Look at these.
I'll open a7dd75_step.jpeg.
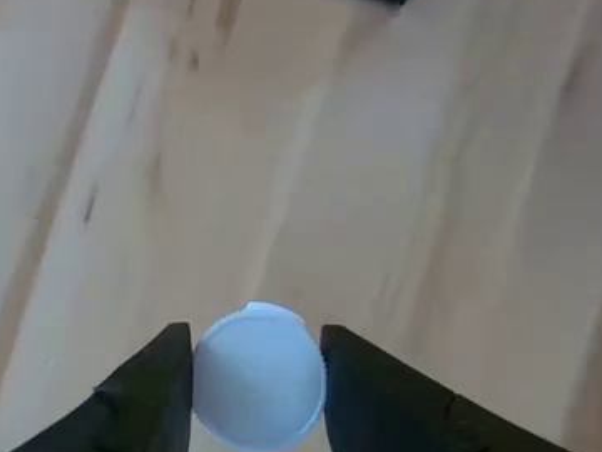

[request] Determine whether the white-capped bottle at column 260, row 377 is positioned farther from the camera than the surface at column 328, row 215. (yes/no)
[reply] No
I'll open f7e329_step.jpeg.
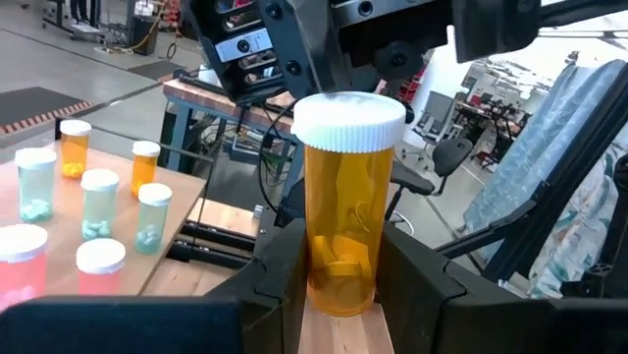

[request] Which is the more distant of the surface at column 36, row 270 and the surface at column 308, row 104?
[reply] The surface at column 36, row 270
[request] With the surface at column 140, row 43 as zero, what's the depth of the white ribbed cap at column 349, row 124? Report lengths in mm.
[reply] Around -4977 mm
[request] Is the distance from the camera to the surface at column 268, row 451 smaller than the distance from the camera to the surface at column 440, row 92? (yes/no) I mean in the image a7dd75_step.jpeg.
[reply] Yes
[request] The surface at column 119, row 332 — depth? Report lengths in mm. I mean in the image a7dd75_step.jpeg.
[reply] Around 210 mm
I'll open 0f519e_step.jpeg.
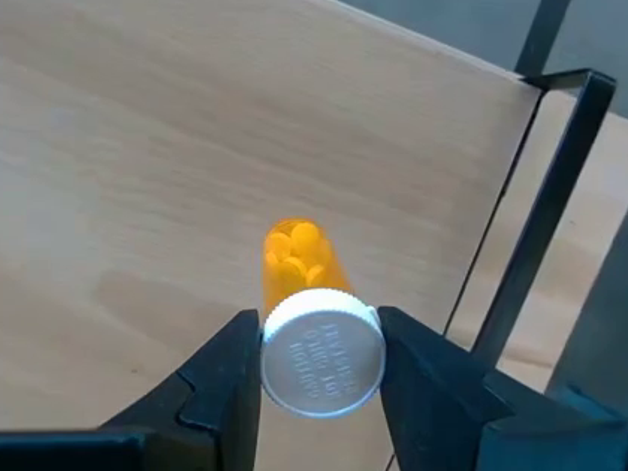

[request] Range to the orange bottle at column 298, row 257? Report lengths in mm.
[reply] Around 144 mm
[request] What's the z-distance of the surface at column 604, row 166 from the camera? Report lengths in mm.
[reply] Around 378 mm
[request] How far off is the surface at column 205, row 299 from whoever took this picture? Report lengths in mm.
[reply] Around 188 mm
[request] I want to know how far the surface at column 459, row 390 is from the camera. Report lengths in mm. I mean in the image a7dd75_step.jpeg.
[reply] Around 227 mm
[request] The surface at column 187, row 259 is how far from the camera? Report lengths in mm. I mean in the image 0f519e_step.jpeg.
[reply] Around 184 mm
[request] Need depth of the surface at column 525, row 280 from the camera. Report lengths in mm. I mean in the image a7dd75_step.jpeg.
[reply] Around 233 mm
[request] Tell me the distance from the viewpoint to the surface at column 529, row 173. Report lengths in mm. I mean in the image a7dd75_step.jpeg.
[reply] Around 236 mm
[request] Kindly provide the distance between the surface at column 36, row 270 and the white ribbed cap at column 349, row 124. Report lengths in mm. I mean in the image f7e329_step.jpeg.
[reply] Around 237 mm
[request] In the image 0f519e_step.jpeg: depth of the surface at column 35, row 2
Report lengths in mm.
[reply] Around 157 mm
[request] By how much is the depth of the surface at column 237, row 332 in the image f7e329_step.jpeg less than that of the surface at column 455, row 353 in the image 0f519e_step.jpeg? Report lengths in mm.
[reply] 49 mm
